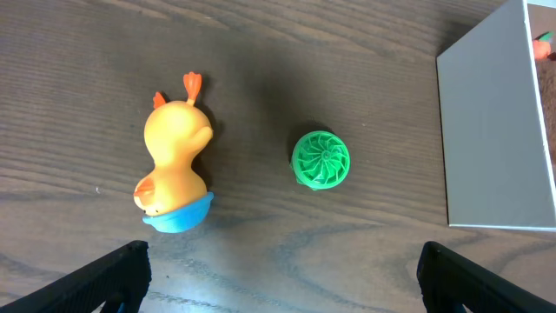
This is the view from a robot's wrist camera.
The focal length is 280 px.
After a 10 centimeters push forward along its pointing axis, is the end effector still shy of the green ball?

yes

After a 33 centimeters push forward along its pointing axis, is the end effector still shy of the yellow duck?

no

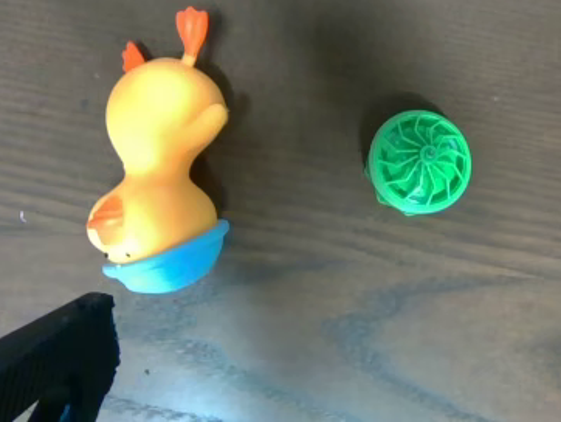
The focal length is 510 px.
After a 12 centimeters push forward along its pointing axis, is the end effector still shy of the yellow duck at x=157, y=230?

no

